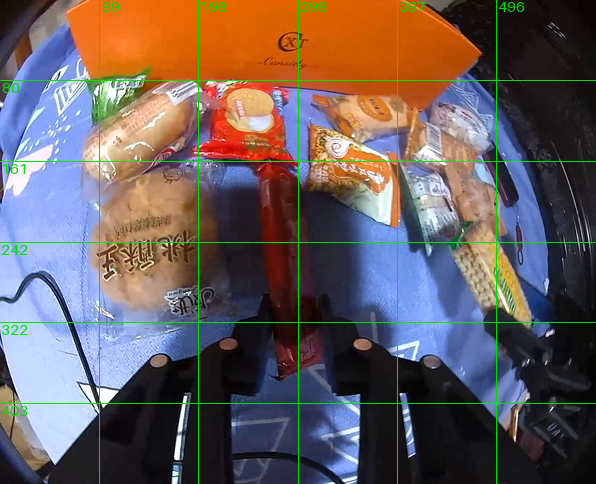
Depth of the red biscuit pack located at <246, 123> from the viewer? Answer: Roughly 12.3 cm
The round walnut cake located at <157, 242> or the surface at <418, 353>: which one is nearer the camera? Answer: The round walnut cake located at <157, 242>
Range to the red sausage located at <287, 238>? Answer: Roughly 11.4 cm
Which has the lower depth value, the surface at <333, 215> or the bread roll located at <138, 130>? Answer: The bread roll located at <138, 130>
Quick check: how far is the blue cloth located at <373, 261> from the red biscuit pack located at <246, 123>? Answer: Roughly 12.1 cm
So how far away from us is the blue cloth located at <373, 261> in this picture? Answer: Roughly 14.9 cm
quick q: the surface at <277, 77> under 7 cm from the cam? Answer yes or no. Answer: No
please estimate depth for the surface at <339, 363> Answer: Roughly 7.0 cm
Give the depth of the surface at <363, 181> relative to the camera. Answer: Roughly 14.1 cm
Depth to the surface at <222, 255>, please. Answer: Roughly 11.7 cm
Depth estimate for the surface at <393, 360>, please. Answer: Roughly 6.7 cm
